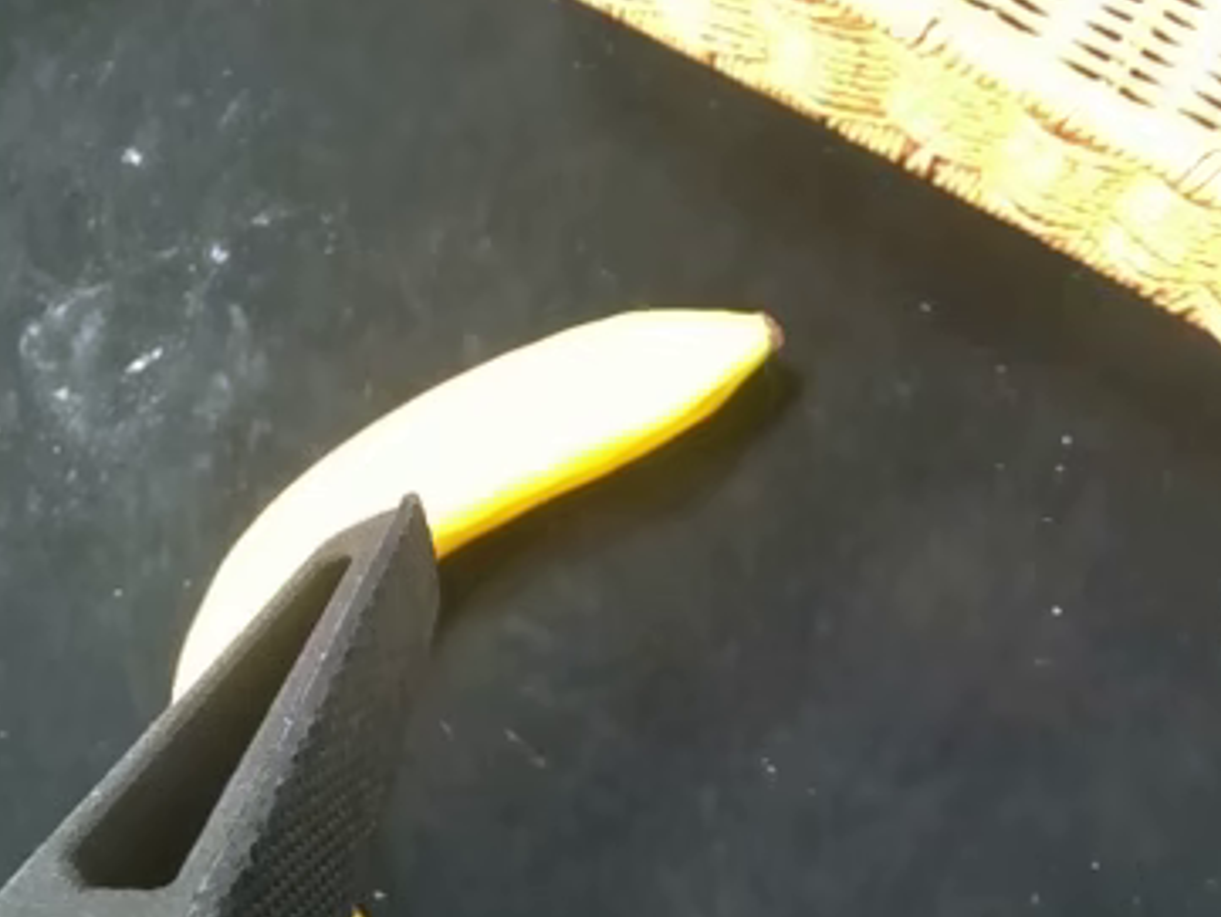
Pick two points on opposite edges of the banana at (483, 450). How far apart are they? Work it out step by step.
True size ≈ 14.7 cm
Endpoints: (207, 593), (754, 311)
Size in the image = √((754 - 207)² + (593 - 311)²) = 615 px
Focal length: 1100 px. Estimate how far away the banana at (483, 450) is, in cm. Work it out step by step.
Distance from the camera = focal length · true size / size in the image = 1100 · 14.7 / 615 = 26.3 cm
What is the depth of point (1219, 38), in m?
0.251
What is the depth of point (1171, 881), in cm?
24.8
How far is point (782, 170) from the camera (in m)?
0.272
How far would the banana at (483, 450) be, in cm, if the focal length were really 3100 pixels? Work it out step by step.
Distance from the camera = focal length · true size / size in the image = 3100 · 14.7 / 615 = 74.1 cm
